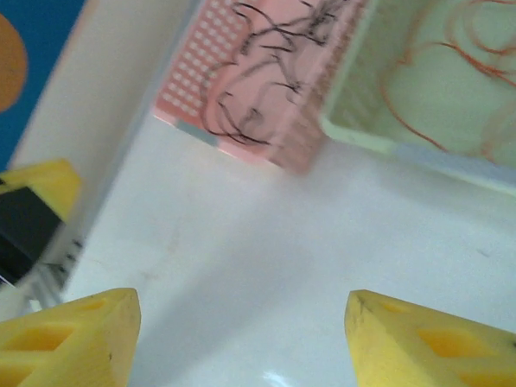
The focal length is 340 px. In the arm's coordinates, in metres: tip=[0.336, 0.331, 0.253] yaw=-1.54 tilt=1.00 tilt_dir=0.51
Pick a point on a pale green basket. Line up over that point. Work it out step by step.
Pale green basket: at (442, 95)
Going straight down, the gripper lands at: (412, 314)
Offset right in the image ≈ 0.056 m
Offset up in the image ≈ 0.181 m
Image right, in the arm's axes = (cos(yaw), sin(yaw)) = (cos(-1.54), sin(-1.54)) = (0.031, -1.000)
Image up, in the arm's axes = (-sin(yaw), cos(yaw)) = (1.000, 0.031)
Move = offset right · image right + offset up · image up = 0.056 · (0.031, -1.000) + 0.181 · (1.000, 0.031) = (0.183, -0.050) m
Goal = tip + move = (0.336, 0.331) + (0.183, -0.050) = (0.519, 0.281) m
Length of the move = √(0.183² + (-0.050)²) = 0.190 m
Already lined up (within 0.02 m)? 0.190 ≥ 0.02, so no
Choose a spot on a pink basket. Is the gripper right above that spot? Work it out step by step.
Pink basket: at (250, 76)
Going straight down, the gripper lands at: (412, 314)
Offset right in the image ≈ -0.148 m
Offset up in the image ≈ 0.295 m
Image right, in the arm's axes = (cos(yaw), sin(yaw)) = (cos(-1.54), sin(-1.54)) = (0.031, -1.000)
Image up, in the arm's axes = (-sin(yaw), cos(yaw)) = (1.000, 0.031)
Move = offset right · image right + offset up · image up = -0.148 · (0.031, -1.000) + 0.295 · (1.000, 0.031) = (0.290, 0.157) m
Goal = tip + move = (0.336, 0.331) + (0.290, 0.157) = (0.626, 0.488) m
Length of the move = √(0.290² + 0.157²) = 0.330 m
Lined up (within 0.02 m)? 0.330 ≥ 0.02, so no
